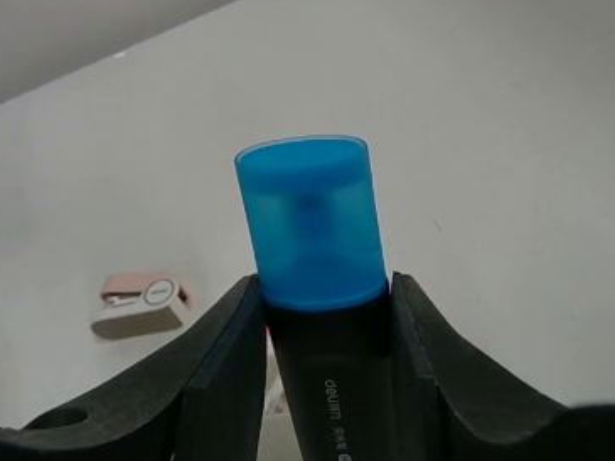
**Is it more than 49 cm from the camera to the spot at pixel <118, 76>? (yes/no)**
yes

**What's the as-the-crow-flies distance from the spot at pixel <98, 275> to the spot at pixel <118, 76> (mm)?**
252 mm

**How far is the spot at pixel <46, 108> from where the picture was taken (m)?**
0.669 m

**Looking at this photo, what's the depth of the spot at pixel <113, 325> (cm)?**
44.3 cm

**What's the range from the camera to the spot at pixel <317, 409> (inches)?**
5.8 in

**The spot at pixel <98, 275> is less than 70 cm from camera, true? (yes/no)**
yes

